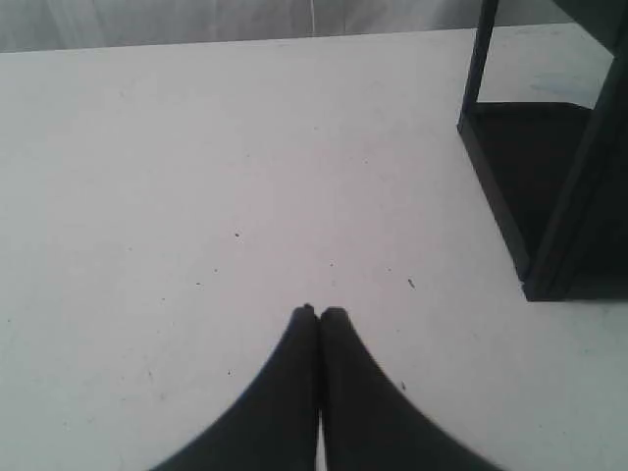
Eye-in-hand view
nearer to lens (point x=84, y=299 / point x=411, y=98): point x=84, y=299
point x=63, y=318 depth estimate (inches): 11.8
straight-line distance point x=411, y=98 to point x=360, y=78 (inches): 3.3
point x=318, y=154 z distance from camera (inches): 18.2
point x=360, y=78 z-depth (inches): 24.4
